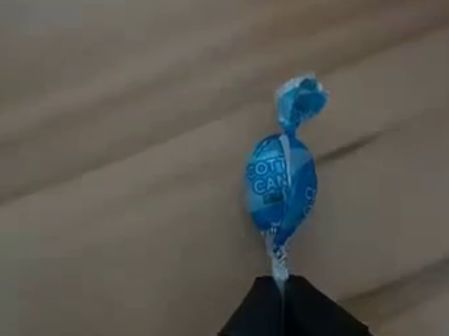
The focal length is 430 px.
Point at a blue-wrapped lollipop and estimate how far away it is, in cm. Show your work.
Pixel: (282, 187)
Edges: (246, 174), (316, 182)
Span in the image = √((316 − 246)² + (182 − 174)²) = 70 px
True span ≈ 1.7 cm
Depth = focal length × true span / span in the image = 430 × 1.7 / 70 = 10.4 cm
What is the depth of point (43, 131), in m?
0.114
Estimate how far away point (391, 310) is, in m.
0.114
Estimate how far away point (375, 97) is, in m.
0.121
